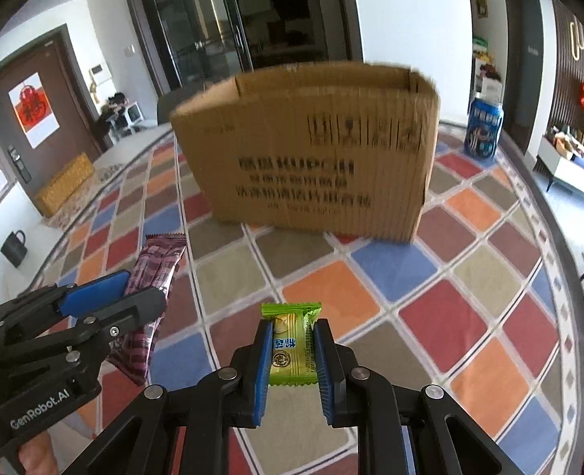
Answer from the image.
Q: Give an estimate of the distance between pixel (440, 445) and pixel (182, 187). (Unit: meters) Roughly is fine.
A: 0.45 m
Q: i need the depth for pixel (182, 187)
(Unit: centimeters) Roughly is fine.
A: 40 cm
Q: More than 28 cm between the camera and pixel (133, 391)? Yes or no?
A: No
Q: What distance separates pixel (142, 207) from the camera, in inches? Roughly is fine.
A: 15 in
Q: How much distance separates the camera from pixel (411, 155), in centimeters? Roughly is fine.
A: 16 cm
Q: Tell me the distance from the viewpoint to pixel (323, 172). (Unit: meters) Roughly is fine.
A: 0.20 m
